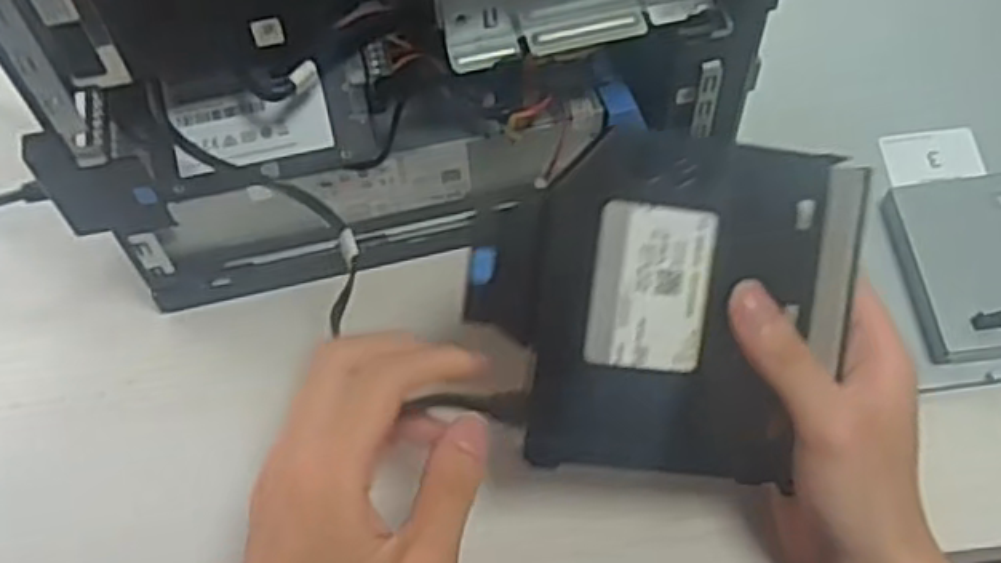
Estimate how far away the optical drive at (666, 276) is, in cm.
38.8
